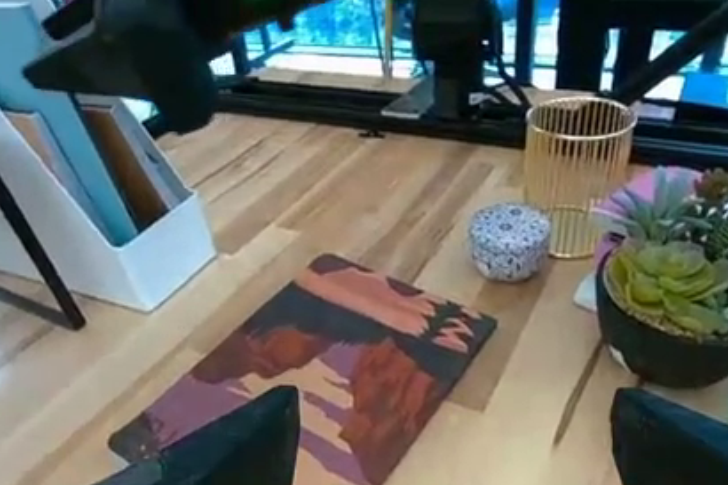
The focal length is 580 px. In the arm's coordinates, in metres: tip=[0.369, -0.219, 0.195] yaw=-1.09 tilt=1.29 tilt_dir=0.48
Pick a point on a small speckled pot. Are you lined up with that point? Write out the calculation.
Small speckled pot: at (510, 228)
Where the gripper would land if lowered vertically: below the picture
Offset right in the picture ≈ 0.083 m
Offset up in the picture ≈ 0.328 m
Picture right, in the arm's axes = (cos(yaw), sin(yaw)) = (cos(-1.09), sin(-1.09)) = (0.462, -0.887)
Picture up, in the arm's axes = (-sin(yaw), cos(yaw)) = (0.887, 0.462)
Move = offset right × picture right + offset up × picture up = 0.083 × (0.462, -0.887) + 0.328 × (0.887, 0.462) = (0.329, 0.078) m
Goal = tip + move = (0.369, -0.219) + (0.329, 0.078) = (0.698, -0.141) m
Distance to move = √(0.329² + 0.078²) = 0.338 m
Lined up (within 0.02 m)? 0.338 ≥ 0.02, so no
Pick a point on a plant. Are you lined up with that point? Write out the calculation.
Plant: at (663, 281)
Where the gripper would land if lowered vertically: below the picture
Offset right in the picture ≈ 0.141 m
Offset up in the picture ≈ 0.191 m
Picture right, in the arm's axes = (cos(yaw), sin(yaw)) = (cos(-1.09), sin(-1.09)) = (0.462, -0.887)
Picture up, in the arm's axes = (-sin(yaw), cos(yaw)) = (0.887, 0.462)
Move = offset right × picture right + offset up × picture up = 0.141 × (0.462, -0.887) + 0.191 × (0.887, 0.462) = (0.235, -0.037) m
Goal = tip + move = (0.369, -0.219) + (0.235, -0.037) = (0.604, -0.256) m
Distance to move = √(0.235² + (-0.037)²) = 0.238 m
Lined up (within 0.02 m)? 0.238 ≥ 0.02, so no
